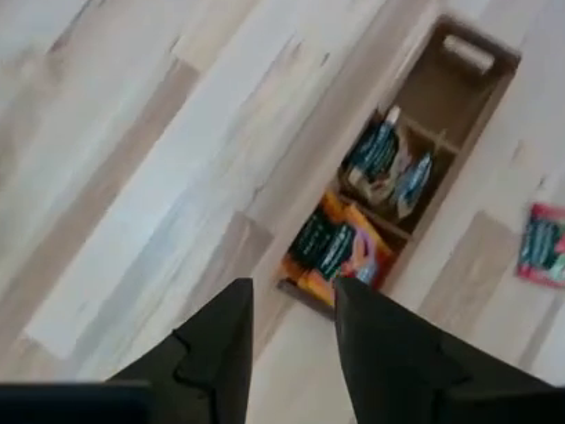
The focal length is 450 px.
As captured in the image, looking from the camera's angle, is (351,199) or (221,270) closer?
(351,199)

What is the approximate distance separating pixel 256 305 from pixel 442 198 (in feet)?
0.552

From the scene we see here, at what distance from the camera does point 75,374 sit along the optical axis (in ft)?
1.156

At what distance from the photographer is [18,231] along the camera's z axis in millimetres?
365

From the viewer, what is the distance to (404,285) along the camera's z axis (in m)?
0.377

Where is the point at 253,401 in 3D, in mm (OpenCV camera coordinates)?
(-24, 153, 358)

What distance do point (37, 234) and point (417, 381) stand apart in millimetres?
377

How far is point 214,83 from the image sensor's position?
15.47 inches

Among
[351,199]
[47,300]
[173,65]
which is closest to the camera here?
[351,199]

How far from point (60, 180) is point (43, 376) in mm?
164

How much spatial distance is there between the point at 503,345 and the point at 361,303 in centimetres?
34.3

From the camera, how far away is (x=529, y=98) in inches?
15.99

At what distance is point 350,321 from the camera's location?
0.300 feet

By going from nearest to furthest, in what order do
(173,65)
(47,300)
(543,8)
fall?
(47,300), (173,65), (543,8)

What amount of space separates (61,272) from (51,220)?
4.6cm

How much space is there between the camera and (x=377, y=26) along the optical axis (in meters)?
0.409

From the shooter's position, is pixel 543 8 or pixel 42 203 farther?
pixel 543 8

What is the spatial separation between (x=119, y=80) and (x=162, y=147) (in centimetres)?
7.2

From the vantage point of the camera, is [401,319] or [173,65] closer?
[401,319]

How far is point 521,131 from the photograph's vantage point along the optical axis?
401 mm

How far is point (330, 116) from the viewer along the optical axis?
1.295 feet

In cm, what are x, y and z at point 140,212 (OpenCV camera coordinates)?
(-12.1, 0.0, 37.3)

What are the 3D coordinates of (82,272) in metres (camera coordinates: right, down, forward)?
(-0.168, 0.051, 0.364)
